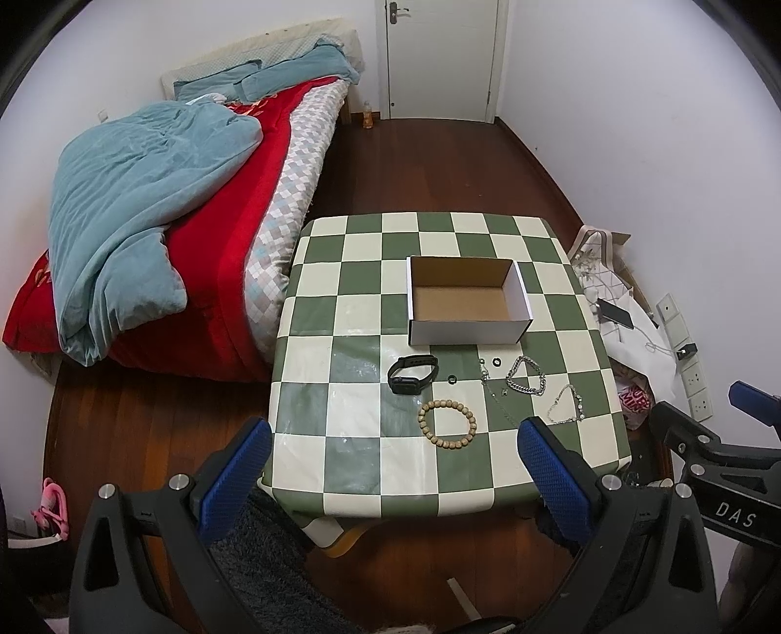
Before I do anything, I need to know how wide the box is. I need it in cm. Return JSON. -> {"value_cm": 19.8}
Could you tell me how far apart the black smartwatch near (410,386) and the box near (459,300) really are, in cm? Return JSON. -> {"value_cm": 18.3}
